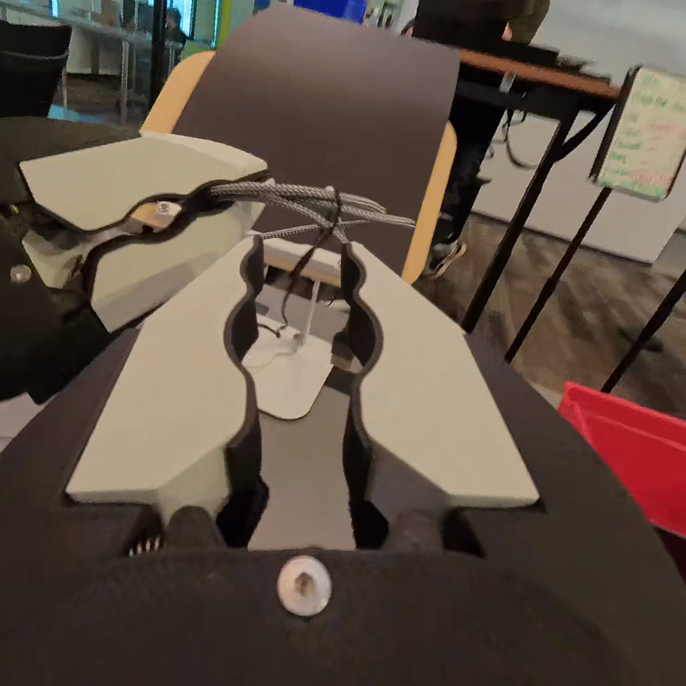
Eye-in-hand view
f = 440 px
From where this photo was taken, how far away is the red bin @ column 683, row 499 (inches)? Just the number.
21
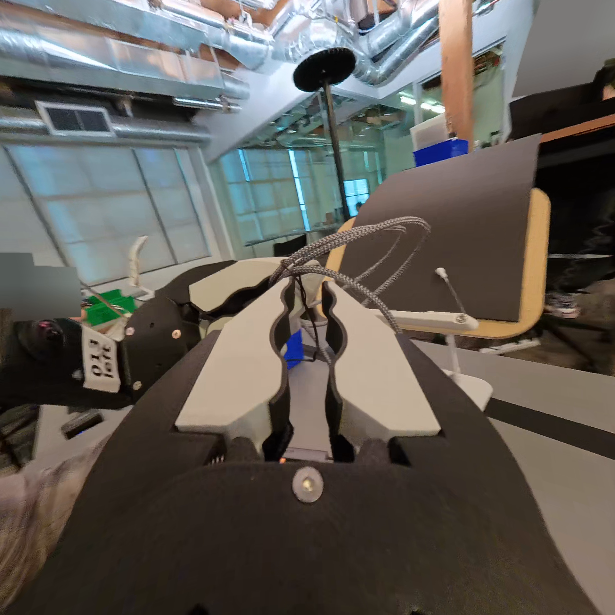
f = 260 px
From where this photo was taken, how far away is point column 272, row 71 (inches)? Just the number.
123
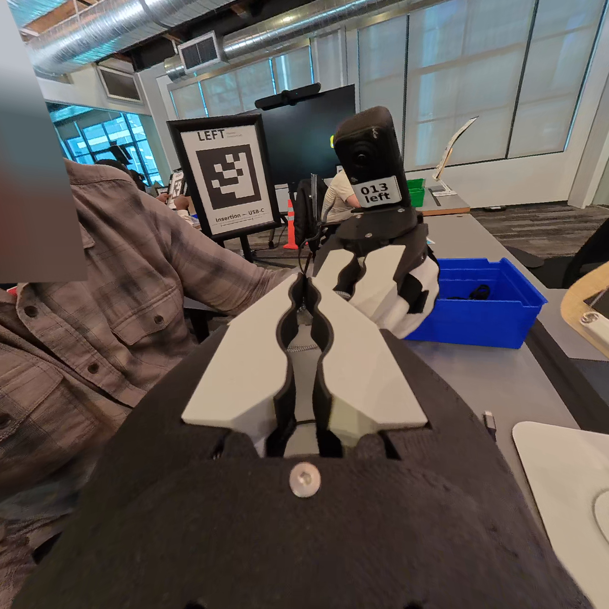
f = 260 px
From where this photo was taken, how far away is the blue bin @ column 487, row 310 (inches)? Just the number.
17
